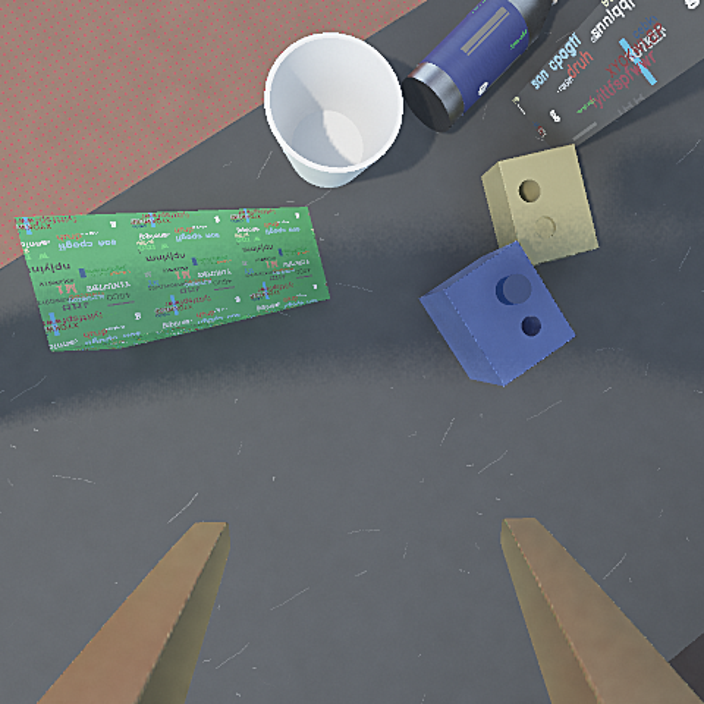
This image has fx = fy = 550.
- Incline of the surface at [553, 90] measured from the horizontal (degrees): 90
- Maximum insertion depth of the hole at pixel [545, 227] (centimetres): 0.4
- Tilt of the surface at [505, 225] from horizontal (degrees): 90
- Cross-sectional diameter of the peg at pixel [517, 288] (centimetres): 1.9
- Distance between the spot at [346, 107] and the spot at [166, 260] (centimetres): 17.4
